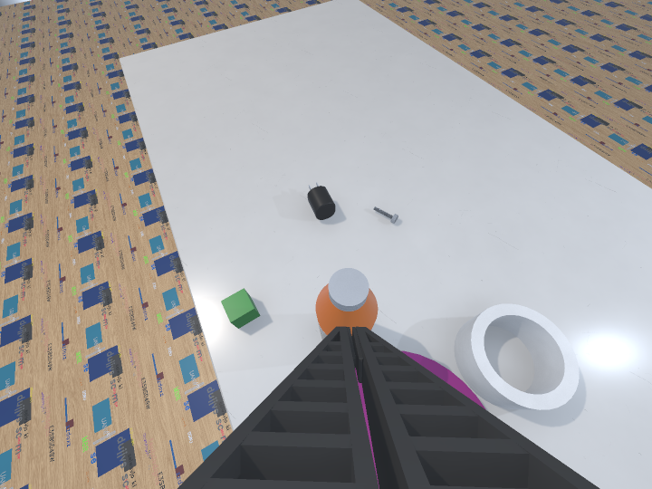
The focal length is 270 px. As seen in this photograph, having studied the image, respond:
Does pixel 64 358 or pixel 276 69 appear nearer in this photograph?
pixel 276 69

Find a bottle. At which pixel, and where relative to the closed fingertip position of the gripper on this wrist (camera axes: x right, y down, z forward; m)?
[348, 300], offset (0.004, -0.005, 0.063)

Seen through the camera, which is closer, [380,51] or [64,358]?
[380,51]

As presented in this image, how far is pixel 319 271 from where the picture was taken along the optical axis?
0.386 metres

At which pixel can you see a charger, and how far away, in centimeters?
(321, 202), 40.0 centimeters

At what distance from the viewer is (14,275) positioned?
1.196 m

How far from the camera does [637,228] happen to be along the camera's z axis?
40.3cm

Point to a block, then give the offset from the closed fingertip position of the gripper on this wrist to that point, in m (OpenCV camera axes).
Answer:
[240,309], offset (-0.115, 0.033, 0.196)

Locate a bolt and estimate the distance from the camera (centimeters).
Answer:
(388, 215), 41.9 centimeters

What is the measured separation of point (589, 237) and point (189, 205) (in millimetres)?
612

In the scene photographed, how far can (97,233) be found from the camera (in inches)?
51.01

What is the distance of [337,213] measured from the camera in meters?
0.435

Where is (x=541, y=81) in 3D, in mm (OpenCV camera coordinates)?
(1402, -1055, 1784)

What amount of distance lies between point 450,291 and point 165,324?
3.555 ft

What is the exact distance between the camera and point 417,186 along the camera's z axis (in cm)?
45.7

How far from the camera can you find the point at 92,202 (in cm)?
139.3

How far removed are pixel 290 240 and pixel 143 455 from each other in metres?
0.954

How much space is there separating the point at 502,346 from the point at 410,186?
10.40 inches

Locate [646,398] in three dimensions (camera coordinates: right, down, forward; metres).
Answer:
(0.345, 0.166, 0.296)

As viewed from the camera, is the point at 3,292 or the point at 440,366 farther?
the point at 3,292

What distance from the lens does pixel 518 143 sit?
1.643 ft
